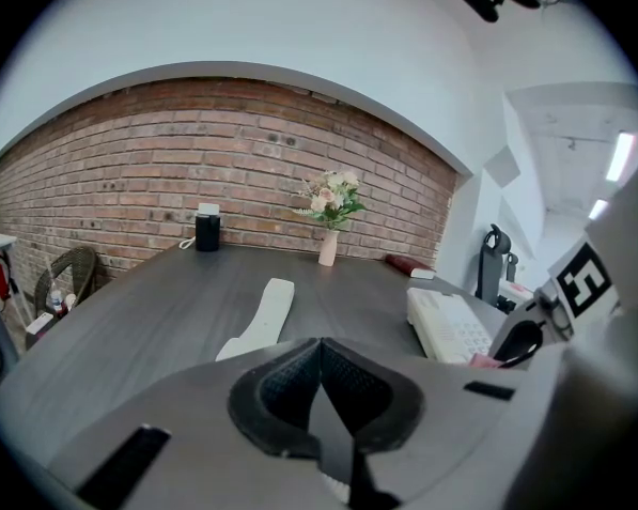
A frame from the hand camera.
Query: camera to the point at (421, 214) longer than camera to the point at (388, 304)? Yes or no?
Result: Yes
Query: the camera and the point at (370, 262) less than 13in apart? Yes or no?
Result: No
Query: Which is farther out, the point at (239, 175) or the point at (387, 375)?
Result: point at (239, 175)
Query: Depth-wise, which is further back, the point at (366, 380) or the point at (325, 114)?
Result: point at (325, 114)
